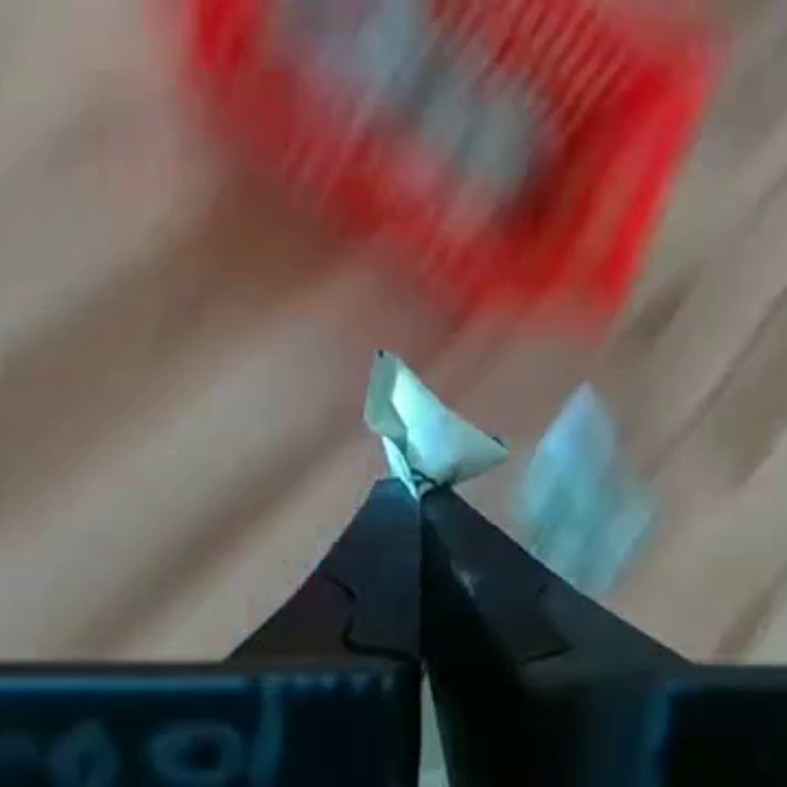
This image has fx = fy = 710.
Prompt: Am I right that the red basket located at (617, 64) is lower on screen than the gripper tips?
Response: no

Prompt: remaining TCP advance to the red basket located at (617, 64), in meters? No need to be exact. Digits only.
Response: 0.18

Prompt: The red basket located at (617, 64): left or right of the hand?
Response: right

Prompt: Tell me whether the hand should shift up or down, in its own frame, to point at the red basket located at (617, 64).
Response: up

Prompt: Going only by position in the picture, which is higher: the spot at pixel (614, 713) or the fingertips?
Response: the fingertips

